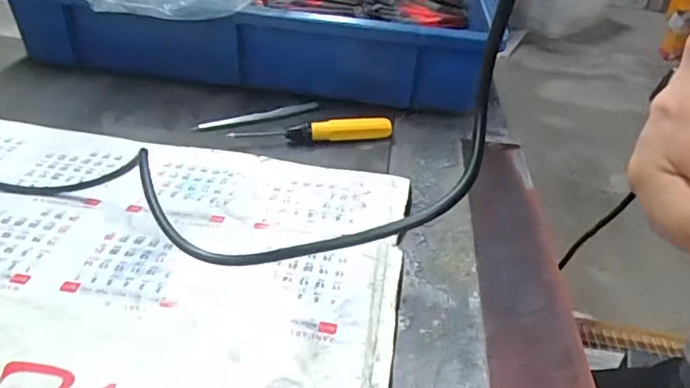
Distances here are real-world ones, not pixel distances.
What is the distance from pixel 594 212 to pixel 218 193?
4.681ft

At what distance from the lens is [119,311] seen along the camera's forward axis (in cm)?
27.7

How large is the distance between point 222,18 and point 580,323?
0.624m

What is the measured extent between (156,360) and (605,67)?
103.55 inches

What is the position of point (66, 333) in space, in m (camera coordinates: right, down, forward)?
(-0.132, 0.066, 0.261)

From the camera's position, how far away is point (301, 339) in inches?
10.52

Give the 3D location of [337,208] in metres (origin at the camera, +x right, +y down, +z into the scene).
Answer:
(-0.005, 0.009, 0.358)

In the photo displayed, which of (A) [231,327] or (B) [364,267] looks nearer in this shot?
(A) [231,327]

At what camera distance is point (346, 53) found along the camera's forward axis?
459 mm

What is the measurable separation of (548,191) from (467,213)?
132.6cm

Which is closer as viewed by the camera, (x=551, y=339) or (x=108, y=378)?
(x=108, y=378)

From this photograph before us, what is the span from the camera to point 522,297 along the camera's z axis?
300mm

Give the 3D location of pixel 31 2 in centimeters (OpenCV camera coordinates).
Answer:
(-26.3, -16.1, 46.3)

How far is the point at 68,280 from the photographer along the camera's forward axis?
0.290 metres

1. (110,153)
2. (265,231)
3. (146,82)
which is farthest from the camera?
(146,82)

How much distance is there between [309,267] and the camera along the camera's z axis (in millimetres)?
311

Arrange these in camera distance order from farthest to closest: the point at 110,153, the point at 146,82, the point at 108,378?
the point at 146,82 > the point at 110,153 > the point at 108,378

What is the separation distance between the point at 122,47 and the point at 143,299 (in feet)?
0.906

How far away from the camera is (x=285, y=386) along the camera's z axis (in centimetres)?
24.4

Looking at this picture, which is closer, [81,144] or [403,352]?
[403,352]

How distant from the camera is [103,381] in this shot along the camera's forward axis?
0.789ft

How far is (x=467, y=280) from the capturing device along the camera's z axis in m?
0.311

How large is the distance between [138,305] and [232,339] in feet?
0.178
